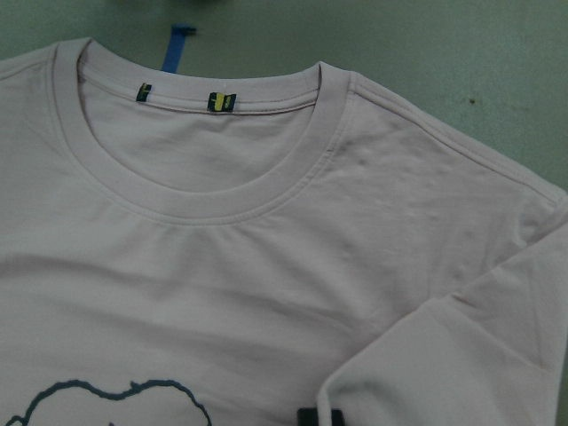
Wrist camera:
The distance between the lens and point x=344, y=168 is 23.7 cm.
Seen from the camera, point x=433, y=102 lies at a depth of 24.3 cm.
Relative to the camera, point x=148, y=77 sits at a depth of 26.2 cm.
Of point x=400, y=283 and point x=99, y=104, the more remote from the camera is point x=99, y=104.
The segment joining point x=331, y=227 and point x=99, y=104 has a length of 16.6 cm.
